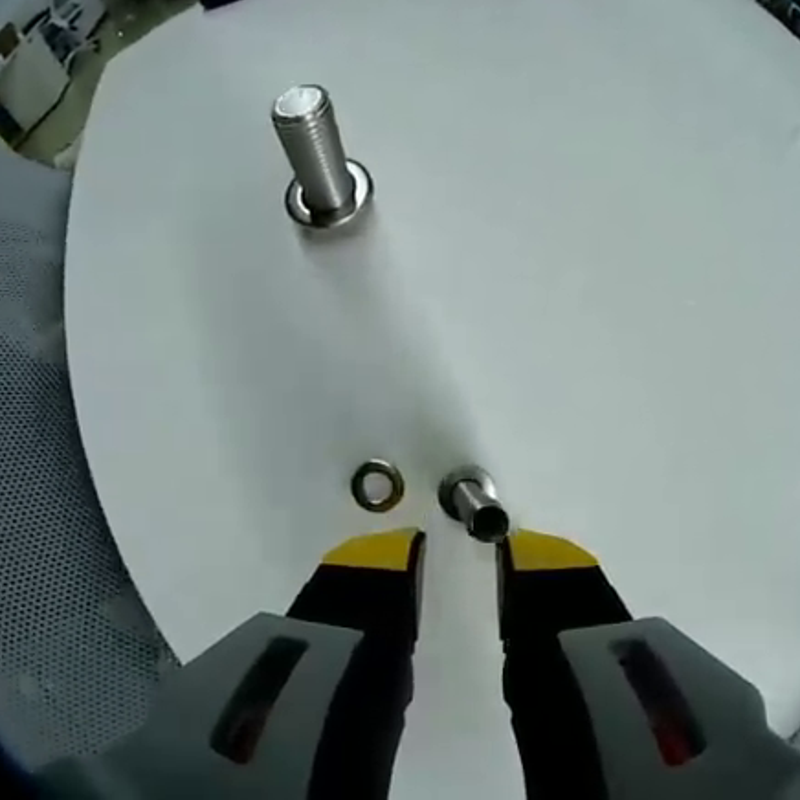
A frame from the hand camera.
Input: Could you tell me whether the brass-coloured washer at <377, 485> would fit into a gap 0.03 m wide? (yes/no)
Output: yes
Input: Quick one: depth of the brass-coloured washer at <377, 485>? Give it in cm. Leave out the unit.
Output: 13.2
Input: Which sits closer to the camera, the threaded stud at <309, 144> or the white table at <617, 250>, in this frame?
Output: threaded stud
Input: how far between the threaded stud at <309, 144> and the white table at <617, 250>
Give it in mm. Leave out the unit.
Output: 132
